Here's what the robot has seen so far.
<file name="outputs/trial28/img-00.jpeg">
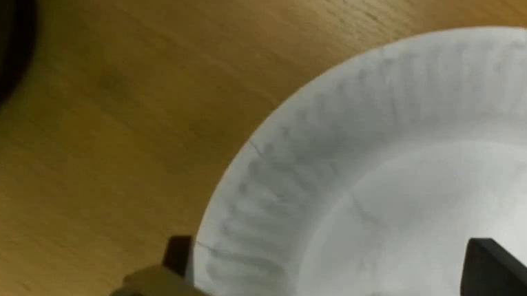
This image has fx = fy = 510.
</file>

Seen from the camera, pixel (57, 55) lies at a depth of 21.8 centimeters.
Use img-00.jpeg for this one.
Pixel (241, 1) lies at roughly 21.5 centimeters from the camera.
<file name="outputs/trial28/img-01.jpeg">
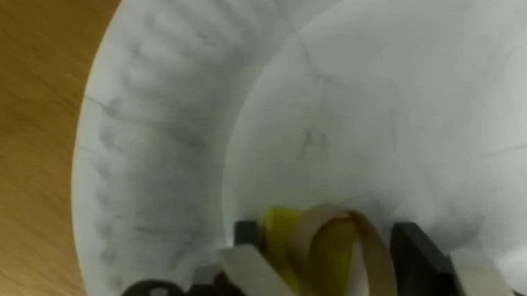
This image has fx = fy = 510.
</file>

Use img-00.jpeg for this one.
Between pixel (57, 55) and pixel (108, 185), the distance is 6.0 centimeters.
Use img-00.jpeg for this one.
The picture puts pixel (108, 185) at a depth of 21.9 centimeters.
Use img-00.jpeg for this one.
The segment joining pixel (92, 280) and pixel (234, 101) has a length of 10.2 centimeters.
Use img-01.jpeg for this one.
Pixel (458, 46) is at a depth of 16.3 centimeters.
